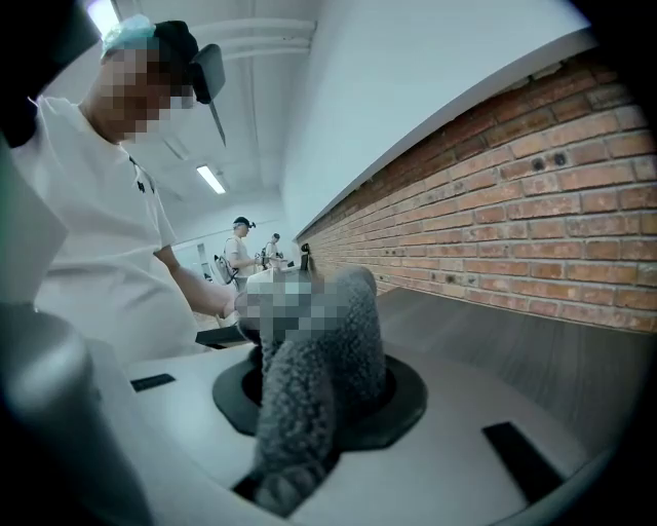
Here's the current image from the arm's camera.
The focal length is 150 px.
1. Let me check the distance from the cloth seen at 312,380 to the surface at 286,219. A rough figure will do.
Roughly 4.37 m.
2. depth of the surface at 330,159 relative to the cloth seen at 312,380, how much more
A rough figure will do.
By about 0.99 m.
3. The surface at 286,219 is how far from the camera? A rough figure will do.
Somewhere near 4.11 m.
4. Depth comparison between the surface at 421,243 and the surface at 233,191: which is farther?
I think the surface at 233,191.
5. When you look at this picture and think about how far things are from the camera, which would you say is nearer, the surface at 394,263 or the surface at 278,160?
Going with the surface at 394,263.
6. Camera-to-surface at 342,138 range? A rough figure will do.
Somewhere near 0.81 m.
